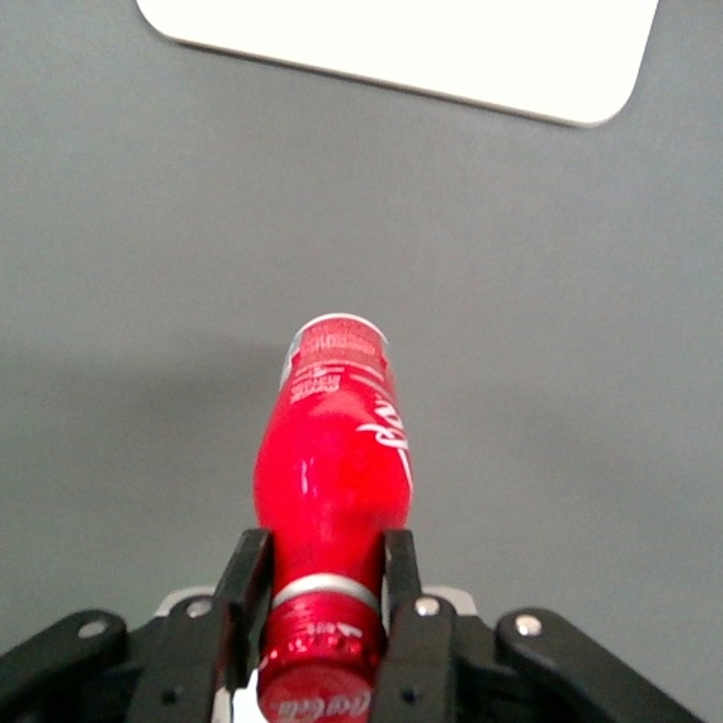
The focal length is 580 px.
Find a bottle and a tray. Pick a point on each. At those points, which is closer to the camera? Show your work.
Bottle: pixel (332, 461), depth ~ 15.2 cm
Tray: pixel (470, 45), depth ~ 42.9 cm
Compare the depths: 15.2 < 42.9
Answer: bottle
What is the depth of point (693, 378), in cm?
49.6
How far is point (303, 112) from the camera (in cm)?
43.9
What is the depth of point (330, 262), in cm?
46.7
